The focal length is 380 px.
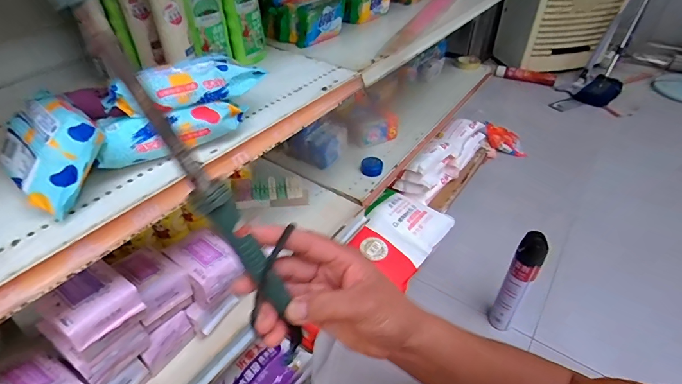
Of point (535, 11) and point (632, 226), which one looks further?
point (535, 11)

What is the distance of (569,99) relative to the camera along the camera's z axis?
7.129 feet

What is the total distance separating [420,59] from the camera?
3.985 feet

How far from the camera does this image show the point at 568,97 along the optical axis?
2189 millimetres

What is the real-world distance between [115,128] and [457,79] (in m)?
1.188

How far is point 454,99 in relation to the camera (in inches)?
49.33

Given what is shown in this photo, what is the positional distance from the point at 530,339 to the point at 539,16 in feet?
5.307

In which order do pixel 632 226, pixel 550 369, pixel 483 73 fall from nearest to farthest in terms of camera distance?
1. pixel 550 369
2. pixel 483 73
3. pixel 632 226

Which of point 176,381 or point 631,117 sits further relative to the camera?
point 631,117

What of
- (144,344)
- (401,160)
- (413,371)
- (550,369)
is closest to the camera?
(413,371)

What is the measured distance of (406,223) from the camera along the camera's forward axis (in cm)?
116.0

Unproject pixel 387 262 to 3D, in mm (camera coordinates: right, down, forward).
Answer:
(127, 192, 1046)

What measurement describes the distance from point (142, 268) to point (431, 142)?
41.33 inches

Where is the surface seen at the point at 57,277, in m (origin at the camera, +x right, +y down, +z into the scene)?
(-0.256, 0.077, 0.346)

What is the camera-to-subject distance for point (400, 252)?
1074 millimetres

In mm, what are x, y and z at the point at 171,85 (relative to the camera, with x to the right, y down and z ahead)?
(-185, -116, 419)

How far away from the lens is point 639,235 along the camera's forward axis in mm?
1630

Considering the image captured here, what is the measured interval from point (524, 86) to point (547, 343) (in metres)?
1.571

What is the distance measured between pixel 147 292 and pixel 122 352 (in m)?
0.075

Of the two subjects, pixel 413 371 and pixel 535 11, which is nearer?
pixel 413 371

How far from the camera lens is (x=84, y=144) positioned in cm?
35.7

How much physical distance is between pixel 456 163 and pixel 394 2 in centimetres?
63.9

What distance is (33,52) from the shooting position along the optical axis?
591 mm
